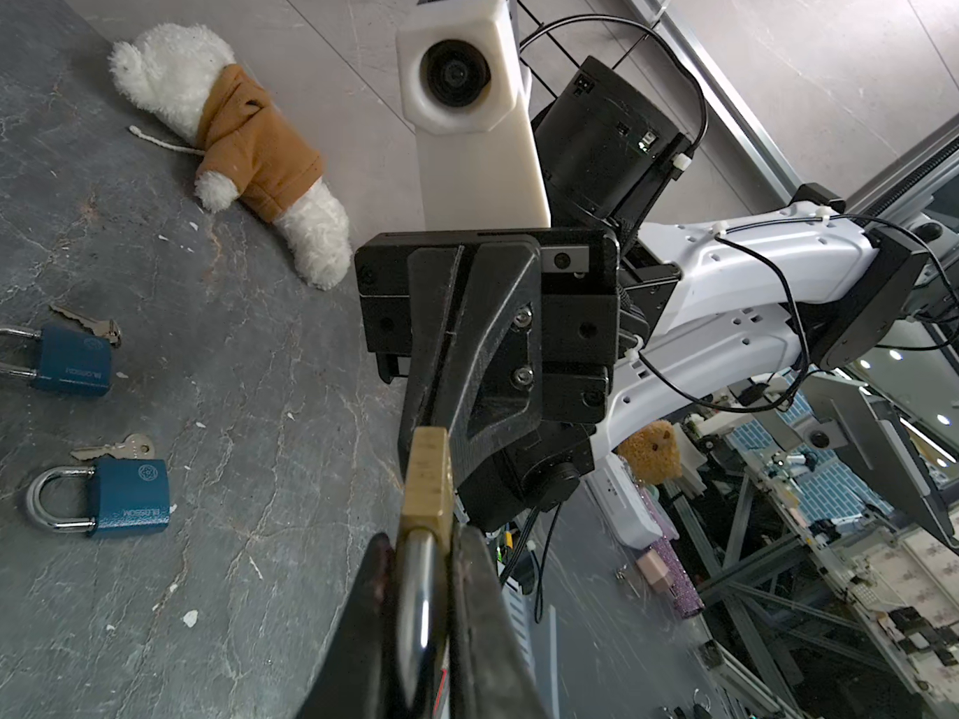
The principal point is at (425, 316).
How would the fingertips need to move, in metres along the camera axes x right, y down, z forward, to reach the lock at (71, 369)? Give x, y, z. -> [-0.200, -0.014, 0.171]
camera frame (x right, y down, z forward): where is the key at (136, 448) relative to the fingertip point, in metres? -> [-0.170, 0.031, 0.182]
